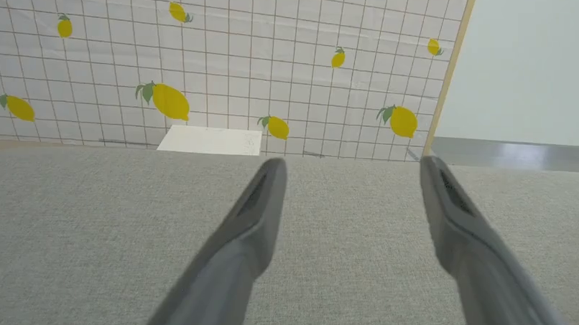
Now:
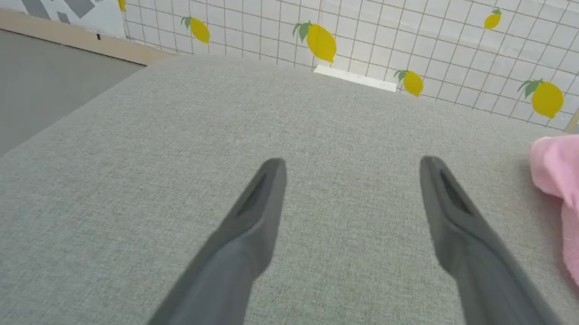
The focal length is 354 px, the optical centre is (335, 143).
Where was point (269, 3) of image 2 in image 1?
[102, 68]
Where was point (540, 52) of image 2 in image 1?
[387, 82]
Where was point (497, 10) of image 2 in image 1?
[340, 49]
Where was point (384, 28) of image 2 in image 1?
[236, 78]
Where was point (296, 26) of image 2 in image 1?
[138, 88]
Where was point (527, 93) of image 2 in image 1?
[385, 119]
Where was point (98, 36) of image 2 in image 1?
out of view
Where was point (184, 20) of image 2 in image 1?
out of view
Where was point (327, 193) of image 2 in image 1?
[115, 321]
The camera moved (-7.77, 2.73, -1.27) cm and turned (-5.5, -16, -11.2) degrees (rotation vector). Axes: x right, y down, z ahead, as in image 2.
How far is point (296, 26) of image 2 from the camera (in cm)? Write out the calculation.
In image 1: (138, 88)
Lens distortion: small
Without the rotation = (138, 88) rotated by (5.5, 16, 11.2) degrees = (265, 34)
Shift in x = 265 - 296 = -31 px
Pixels from centre = 265 - 335 = -70 px
Depth = (focal length × move right - pixels from centre × move ahead) / shift = (354 × (-7.77) - (-70) × (-1.27)) / (-31) = (-2750.58 - 88.9) / (-31) = -2839.48 / (-31) = 91.6 cm
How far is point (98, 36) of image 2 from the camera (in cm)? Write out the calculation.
In image 1: out of view, so can't triangulate
Depth ≈ 104.3 cm
